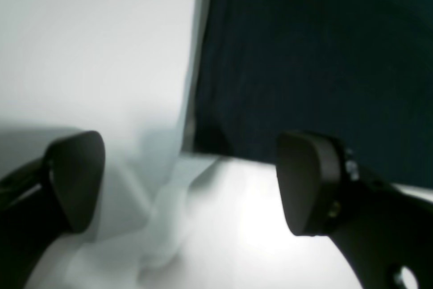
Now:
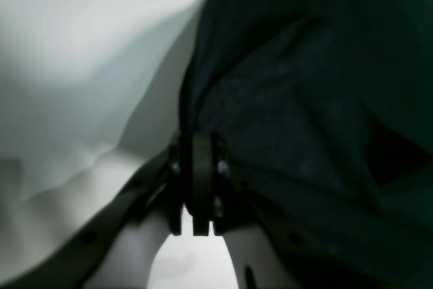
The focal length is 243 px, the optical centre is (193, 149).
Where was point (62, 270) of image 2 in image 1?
on the gripper
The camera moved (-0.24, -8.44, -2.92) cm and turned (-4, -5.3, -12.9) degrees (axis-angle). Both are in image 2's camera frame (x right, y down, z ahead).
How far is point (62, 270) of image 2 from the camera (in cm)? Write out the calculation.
Same point in image 1: it moves with the camera, so can't triangulate
Estimated depth ≈ 5.2 cm
